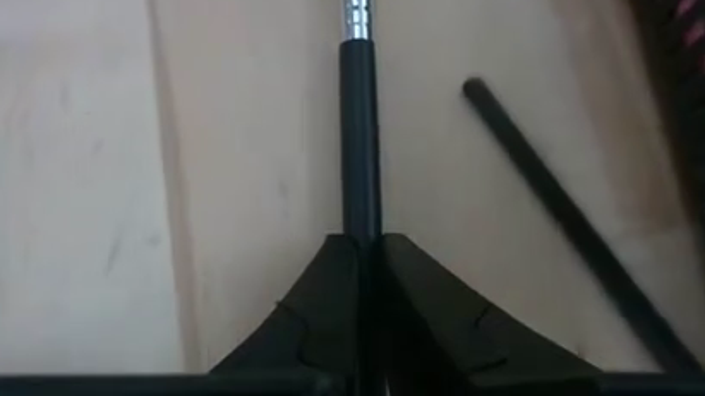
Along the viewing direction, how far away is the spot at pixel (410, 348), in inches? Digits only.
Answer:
3.1
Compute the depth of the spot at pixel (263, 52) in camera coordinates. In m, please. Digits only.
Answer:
0.103
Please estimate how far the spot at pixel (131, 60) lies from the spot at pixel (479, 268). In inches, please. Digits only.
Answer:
2.9
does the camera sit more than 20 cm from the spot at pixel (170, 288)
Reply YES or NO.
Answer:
NO.
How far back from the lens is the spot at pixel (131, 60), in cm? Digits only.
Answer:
9.8
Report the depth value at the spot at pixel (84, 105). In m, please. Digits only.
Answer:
0.095
